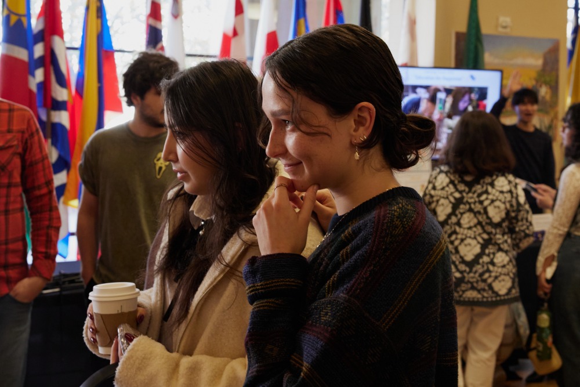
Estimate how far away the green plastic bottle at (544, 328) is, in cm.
330.5
